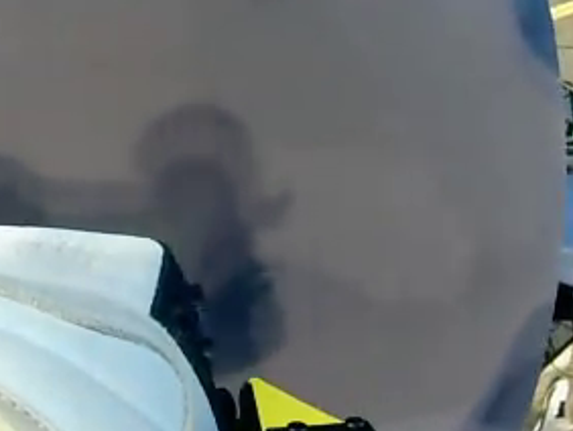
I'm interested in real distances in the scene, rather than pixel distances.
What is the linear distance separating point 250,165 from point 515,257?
0.993 feet

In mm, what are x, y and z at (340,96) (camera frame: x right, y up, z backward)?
(50, 105, -373)

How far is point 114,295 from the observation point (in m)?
0.093

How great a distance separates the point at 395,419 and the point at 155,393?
15.72 inches

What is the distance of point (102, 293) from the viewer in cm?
9.1

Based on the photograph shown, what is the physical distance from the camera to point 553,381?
4.427 ft

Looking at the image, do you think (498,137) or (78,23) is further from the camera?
(498,137)

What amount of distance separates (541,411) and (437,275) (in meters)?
1.513

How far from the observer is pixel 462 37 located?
0.401m

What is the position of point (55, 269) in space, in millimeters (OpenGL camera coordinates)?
(-56, -13, -94)

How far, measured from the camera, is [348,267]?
1.250 feet

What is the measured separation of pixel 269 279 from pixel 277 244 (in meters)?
0.030

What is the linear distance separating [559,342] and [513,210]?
930 millimetres

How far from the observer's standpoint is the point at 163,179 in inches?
13.52

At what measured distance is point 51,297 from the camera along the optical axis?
80 mm

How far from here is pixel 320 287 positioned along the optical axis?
37.6 cm

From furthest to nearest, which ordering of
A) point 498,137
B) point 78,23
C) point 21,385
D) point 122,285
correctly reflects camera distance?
point 498,137 > point 78,23 > point 122,285 > point 21,385

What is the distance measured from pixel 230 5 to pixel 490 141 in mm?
290

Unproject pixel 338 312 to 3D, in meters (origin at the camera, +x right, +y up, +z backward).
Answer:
(0.048, -0.086, -0.381)

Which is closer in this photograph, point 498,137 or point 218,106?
point 218,106

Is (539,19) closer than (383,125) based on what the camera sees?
No

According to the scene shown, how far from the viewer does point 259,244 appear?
363 mm

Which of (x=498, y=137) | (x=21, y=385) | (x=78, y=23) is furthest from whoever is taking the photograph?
(x=498, y=137)
